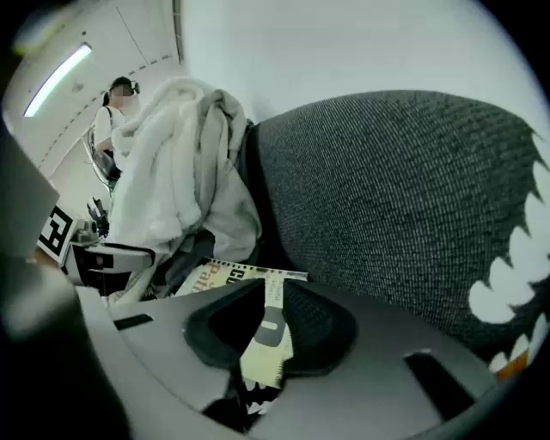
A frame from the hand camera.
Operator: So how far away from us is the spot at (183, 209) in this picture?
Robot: 22.2 cm
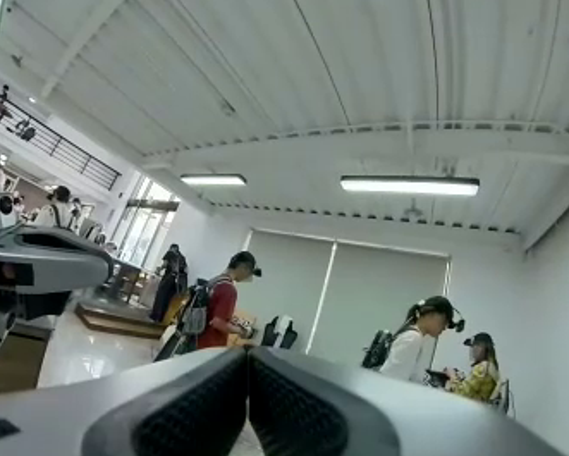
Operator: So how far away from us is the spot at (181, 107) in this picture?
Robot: 238.7 cm
